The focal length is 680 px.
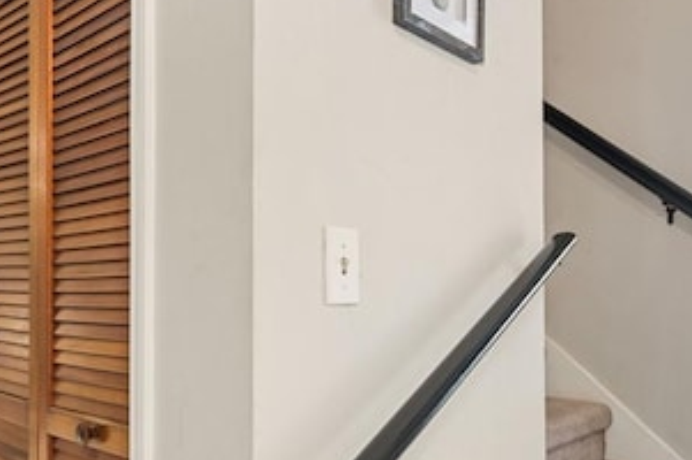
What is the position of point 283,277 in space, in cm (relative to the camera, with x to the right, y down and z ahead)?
(-8, 6, 90)

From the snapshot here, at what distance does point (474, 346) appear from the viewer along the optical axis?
111 cm

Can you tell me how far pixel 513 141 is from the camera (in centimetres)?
142

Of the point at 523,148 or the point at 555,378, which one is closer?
the point at 523,148

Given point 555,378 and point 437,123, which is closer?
point 437,123

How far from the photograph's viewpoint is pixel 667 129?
233 cm

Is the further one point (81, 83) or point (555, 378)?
point (555, 378)

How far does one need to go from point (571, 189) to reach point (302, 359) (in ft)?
6.14

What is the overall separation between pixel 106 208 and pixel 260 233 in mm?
475

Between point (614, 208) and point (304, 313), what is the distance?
5.92 ft

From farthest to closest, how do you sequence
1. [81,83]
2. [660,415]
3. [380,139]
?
[660,415] > [81,83] > [380,139]

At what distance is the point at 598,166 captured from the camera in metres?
2.47

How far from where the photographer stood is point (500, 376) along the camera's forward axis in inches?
52.3

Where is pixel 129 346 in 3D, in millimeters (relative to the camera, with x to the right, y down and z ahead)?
(-355, 193, 1098)

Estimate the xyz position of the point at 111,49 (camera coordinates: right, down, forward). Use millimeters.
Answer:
(-420, -316, 1257)

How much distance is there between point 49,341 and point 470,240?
86 cm

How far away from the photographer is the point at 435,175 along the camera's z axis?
3.92 ft

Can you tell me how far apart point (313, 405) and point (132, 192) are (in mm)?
425

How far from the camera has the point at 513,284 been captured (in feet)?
4.28

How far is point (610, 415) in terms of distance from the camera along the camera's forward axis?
229 cm

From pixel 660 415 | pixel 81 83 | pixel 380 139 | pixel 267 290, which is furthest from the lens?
pixel 660 415

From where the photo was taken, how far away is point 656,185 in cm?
219

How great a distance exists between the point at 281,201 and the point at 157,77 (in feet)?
0.98
